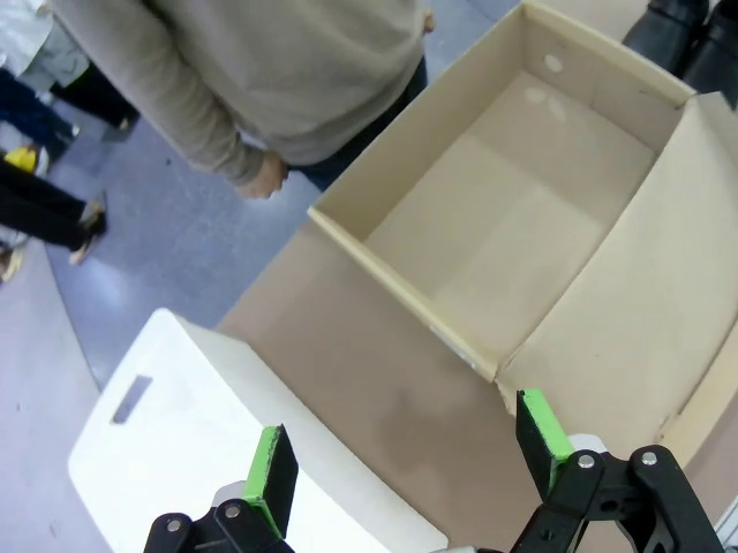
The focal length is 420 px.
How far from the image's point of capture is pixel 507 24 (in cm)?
36.8

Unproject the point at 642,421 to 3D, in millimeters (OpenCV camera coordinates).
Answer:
(262, 132, 326)

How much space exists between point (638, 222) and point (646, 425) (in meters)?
0.200

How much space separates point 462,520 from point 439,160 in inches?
15.52

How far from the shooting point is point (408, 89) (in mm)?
676

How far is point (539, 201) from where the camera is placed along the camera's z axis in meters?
0.423

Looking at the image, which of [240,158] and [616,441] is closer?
[616,441]

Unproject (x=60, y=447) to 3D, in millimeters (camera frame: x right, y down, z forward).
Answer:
(-1791, 955, 1828)

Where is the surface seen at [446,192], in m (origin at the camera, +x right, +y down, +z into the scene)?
(0.087, -0.101, 0.457)

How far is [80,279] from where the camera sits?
81.25 inches

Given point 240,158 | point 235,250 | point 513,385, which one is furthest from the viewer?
point 235,250

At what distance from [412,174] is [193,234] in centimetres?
163.0

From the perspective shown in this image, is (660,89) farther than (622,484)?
Yes

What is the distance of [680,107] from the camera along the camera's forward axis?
1.006ft

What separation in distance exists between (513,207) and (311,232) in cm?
23.5

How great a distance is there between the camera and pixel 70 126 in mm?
2538

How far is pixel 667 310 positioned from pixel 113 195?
8.597ft

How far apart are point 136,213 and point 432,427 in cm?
215.0

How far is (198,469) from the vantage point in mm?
437

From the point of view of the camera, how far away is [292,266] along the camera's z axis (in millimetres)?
493

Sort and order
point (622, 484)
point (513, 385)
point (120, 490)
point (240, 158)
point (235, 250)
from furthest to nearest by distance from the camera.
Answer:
point (235, 250)
point (240, 158)
point (120, 490)
point (513, 385)
point (622, 484)

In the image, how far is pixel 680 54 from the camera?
0.354 m

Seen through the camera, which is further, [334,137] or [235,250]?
[235,250]
